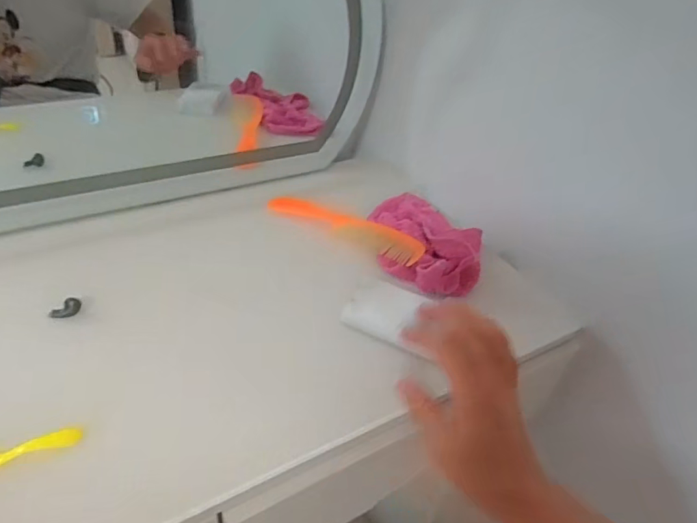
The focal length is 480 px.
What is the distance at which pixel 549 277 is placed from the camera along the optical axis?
55.4 centimetres

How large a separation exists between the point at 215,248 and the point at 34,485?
0.957 ft

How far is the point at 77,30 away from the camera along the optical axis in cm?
102.8

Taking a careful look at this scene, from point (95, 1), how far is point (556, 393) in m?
1.137

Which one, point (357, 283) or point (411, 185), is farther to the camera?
point (411, 185)

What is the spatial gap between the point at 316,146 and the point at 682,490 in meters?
0.546

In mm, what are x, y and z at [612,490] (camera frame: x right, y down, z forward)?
(273, 237, 519)

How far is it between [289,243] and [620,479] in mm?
425

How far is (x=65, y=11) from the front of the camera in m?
0.988

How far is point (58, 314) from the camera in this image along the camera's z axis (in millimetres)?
425

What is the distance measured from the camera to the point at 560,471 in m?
0.563

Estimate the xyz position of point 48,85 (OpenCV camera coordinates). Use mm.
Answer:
(-692, -406, 1065)

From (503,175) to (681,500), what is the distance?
0.368 m

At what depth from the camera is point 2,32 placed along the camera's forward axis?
0.973 metres

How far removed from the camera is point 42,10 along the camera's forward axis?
0.967 metres

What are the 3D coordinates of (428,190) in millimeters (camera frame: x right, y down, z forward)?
(109, -98, 672)

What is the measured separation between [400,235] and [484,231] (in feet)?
0.426

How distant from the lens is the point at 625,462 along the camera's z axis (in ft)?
1.635

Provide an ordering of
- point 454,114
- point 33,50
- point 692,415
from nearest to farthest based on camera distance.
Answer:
point 692,415
point 454,114
point 33,50

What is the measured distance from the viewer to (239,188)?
613 mm

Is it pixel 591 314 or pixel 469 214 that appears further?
pixel 469 214

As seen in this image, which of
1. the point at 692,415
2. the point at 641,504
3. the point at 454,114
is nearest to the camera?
the point at 692,415
